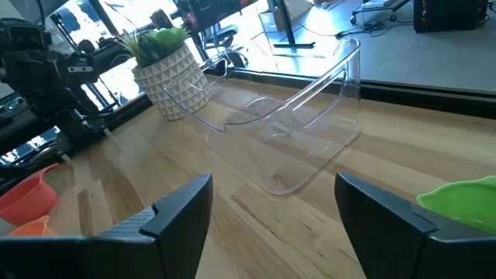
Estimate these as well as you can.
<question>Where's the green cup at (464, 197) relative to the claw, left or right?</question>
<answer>Right</answer>
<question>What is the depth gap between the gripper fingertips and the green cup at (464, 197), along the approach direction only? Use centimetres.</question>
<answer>5.9 cm</answer>
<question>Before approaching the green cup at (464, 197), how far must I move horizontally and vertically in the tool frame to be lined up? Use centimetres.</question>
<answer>14.3 cm right, then 4.6 cm down</answer>
